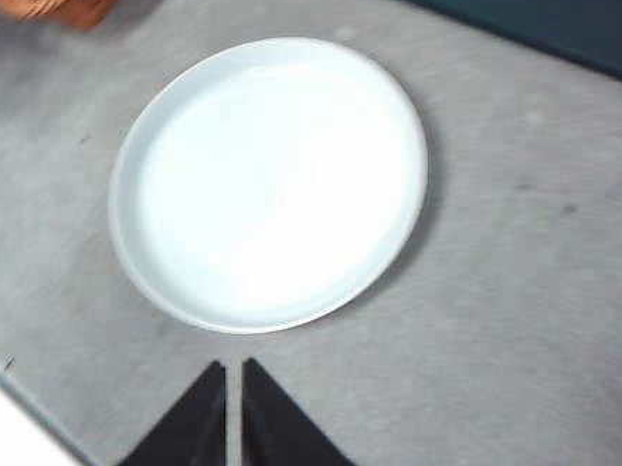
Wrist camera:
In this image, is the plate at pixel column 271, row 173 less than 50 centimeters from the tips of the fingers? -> Yes
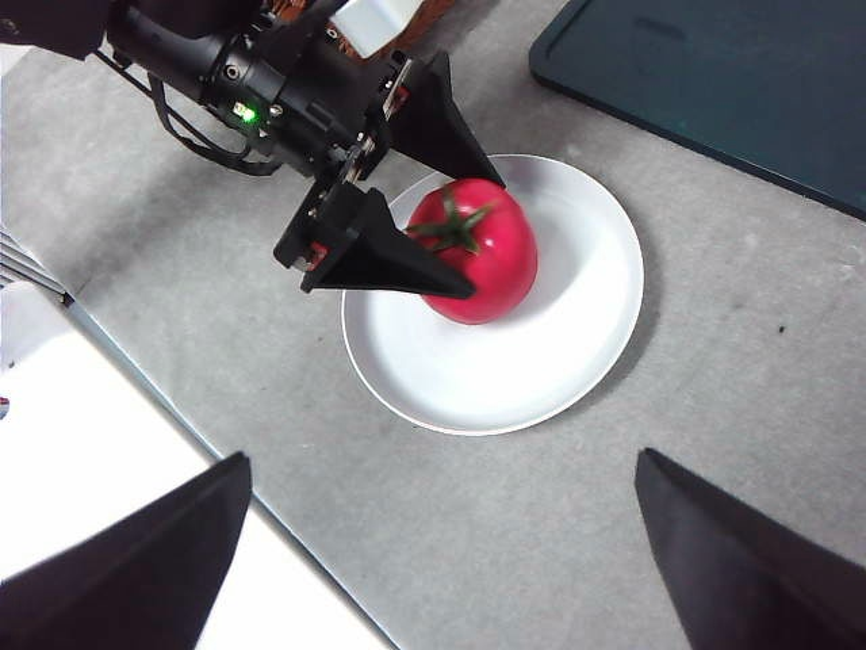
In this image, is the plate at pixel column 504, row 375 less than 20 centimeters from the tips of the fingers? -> No
